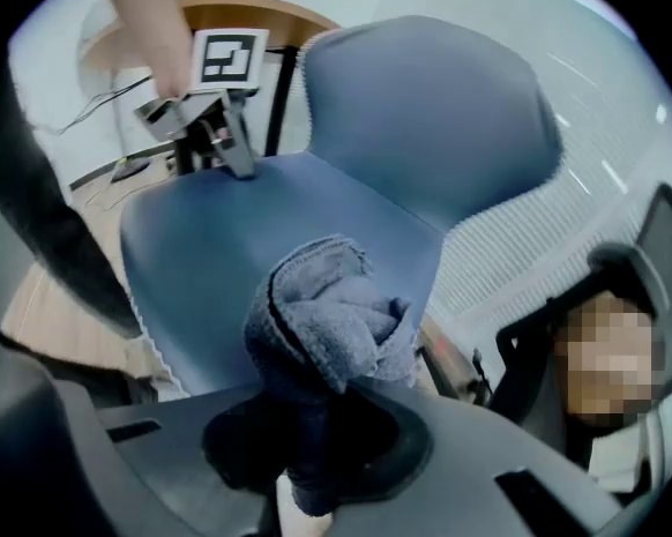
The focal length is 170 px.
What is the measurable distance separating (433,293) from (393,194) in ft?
1.87

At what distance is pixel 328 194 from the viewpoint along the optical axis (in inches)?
9.90

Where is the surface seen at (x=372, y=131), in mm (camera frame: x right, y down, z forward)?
(67, -245, 270)

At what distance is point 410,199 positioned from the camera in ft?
0.96

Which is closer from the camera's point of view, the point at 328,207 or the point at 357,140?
the point at 328,207

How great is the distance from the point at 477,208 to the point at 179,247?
39.6 centimetres

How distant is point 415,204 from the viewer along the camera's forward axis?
294 millimetres

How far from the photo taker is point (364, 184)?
1.078ft

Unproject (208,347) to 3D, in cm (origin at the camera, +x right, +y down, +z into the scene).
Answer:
(-8.1, 4.9, 8.8)

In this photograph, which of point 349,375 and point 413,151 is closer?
point 349,375

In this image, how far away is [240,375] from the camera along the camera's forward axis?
86mm

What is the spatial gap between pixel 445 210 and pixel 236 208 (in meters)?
0.32

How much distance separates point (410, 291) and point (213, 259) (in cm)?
19.2

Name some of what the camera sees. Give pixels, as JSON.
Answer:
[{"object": "bunched grey-blue cloth", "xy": [330, 312]}]

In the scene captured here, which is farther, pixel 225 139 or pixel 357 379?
pixel 225 139

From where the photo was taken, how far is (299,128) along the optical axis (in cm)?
92.7

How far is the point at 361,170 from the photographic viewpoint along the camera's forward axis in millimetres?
318

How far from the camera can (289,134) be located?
100.3 cm
